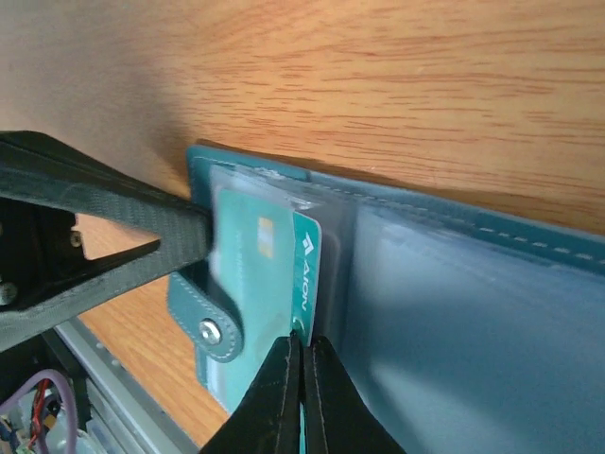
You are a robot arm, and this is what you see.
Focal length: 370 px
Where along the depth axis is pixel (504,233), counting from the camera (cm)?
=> I'd say 7.0 centimetres.
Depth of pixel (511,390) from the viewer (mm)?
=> Somewhere near 70 millimetres.
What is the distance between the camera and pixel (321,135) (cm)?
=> Roughly 9.6 centimetres from the viewpoint.
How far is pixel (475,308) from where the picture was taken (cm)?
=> About 7.3 centimetres.
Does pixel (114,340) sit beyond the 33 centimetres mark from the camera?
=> No
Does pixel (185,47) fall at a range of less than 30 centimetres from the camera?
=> Yes
